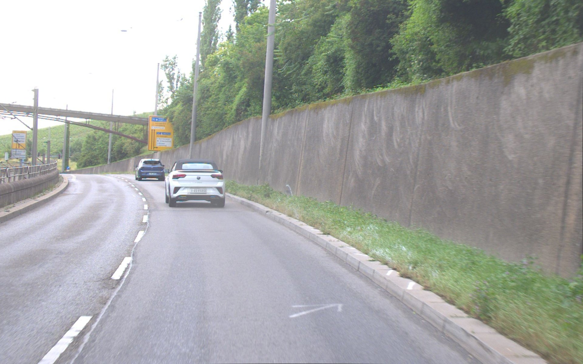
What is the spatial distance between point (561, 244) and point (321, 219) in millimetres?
11580

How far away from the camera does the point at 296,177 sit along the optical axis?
35805 millimetres

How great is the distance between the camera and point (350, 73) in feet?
116

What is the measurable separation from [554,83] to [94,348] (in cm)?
625

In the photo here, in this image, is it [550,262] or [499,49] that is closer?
[550,262]

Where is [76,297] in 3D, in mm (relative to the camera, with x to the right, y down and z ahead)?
(-2340, 1302, 11423)

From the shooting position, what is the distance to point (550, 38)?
1518 cm

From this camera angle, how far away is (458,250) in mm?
14006

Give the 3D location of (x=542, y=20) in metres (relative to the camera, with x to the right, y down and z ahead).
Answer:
(3.80, -2.35, 15.61)

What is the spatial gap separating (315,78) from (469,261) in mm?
30859

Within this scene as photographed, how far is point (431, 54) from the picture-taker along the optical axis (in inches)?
940

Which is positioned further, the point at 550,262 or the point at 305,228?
the point at 305,228

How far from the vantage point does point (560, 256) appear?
35.7 ft

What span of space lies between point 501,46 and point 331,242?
14.9 feet

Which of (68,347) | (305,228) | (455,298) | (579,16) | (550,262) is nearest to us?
(68,347)

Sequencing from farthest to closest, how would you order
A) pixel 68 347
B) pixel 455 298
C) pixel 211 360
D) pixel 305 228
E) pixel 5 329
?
pixel 305 228, pixel 455 298, pixel 5 329, pixel 68 347, pixel 211 360

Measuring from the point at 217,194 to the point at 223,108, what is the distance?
38142mm

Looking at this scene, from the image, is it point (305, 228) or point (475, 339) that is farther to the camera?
point (305, 228)

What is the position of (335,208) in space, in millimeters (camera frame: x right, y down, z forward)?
(1106, 734, 25288)

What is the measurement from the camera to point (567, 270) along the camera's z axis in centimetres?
1063

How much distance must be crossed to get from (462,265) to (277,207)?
17.8 metres

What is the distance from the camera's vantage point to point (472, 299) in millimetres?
9628

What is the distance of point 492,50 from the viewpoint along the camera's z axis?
19087mm
